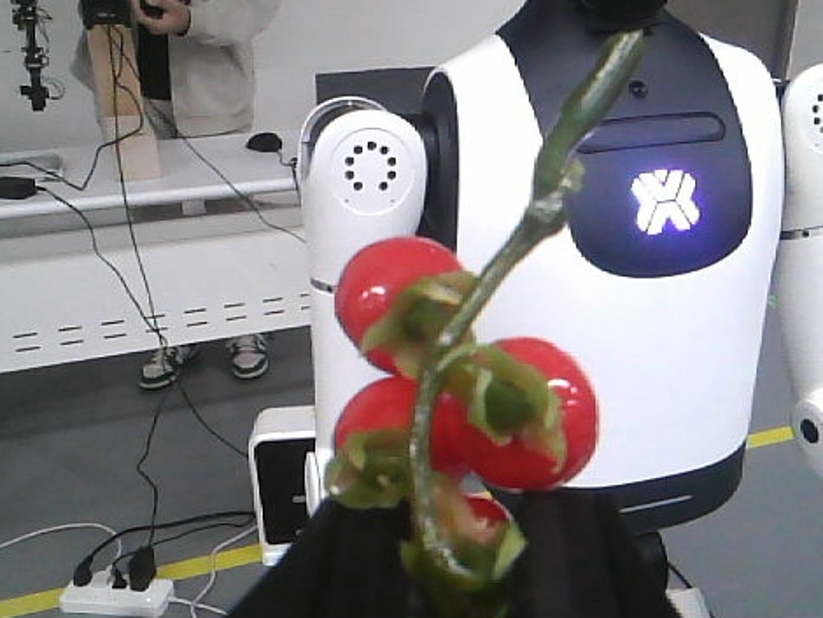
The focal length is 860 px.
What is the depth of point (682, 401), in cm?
73.9
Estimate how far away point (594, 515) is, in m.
0.111
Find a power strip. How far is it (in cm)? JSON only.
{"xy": [95, 599], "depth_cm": 184.0}
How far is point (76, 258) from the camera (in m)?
2.050
